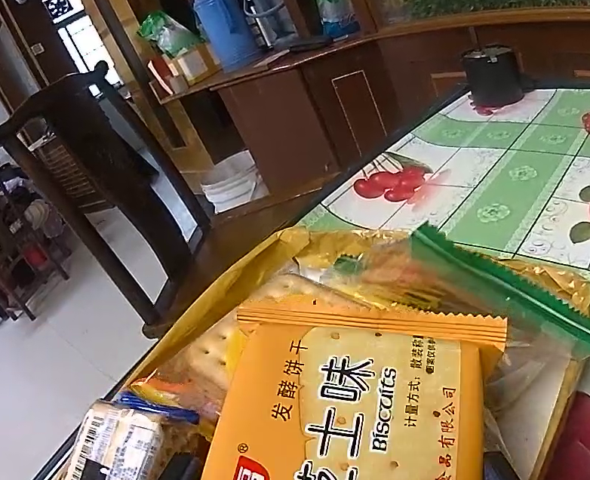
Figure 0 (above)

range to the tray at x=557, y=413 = 12.5cm
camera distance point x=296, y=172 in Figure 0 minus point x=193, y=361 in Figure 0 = 145.9cm
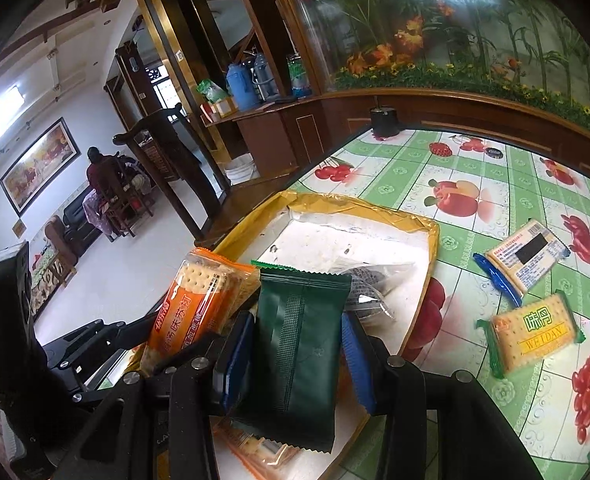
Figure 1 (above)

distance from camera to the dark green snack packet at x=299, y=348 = 11.0cm
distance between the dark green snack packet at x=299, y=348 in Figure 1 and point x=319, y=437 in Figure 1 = 4.7cm
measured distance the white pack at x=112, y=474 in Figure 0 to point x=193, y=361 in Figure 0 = 5.4cm
